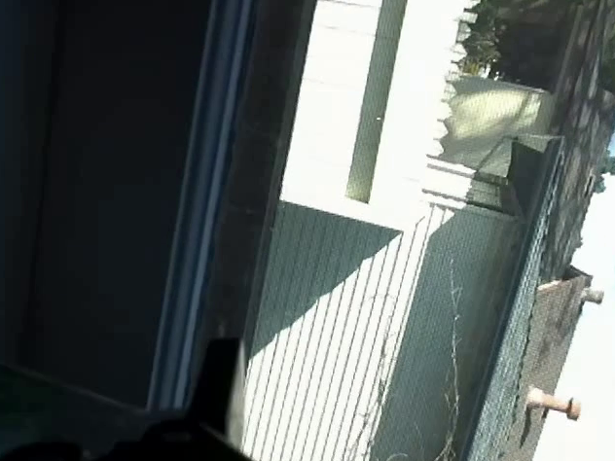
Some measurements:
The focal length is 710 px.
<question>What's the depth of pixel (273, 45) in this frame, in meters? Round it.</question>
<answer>The camera is 0.29 m from pixel (273, 45).</answer>
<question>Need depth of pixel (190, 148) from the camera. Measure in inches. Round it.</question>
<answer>It's roughly 10 in from the lens.</answer>
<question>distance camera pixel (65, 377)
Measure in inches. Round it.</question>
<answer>Estimated at 11 in.</answer>
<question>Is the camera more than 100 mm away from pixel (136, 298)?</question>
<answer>Yes.</answer>
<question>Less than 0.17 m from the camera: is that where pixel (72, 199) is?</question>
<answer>No.</answer>
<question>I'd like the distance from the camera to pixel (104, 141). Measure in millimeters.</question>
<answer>Somewhere near 261 mm.</answer>
